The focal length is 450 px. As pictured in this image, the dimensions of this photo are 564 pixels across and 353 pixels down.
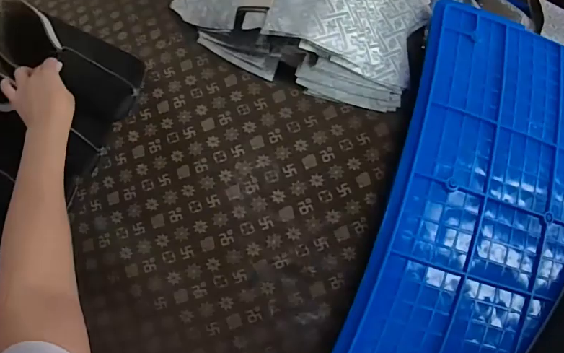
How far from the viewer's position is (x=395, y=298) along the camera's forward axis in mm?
615

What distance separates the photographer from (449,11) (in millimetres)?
744

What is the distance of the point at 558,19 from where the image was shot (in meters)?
1.11

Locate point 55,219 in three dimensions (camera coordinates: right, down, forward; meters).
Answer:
(-0.220, 0.048, 0.399)

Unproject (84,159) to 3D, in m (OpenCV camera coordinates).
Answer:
(-0.349, -0.026, 0.735)

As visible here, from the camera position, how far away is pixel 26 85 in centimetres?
49.1

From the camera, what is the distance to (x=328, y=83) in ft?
2.45

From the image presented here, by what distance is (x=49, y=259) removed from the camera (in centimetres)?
35.7

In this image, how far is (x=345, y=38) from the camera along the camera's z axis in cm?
69.0

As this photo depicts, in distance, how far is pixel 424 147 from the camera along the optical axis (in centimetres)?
67.9

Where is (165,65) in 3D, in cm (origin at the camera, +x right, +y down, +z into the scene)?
(-21.6, -20.7, 79.5)

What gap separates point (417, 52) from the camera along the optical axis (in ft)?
2.56
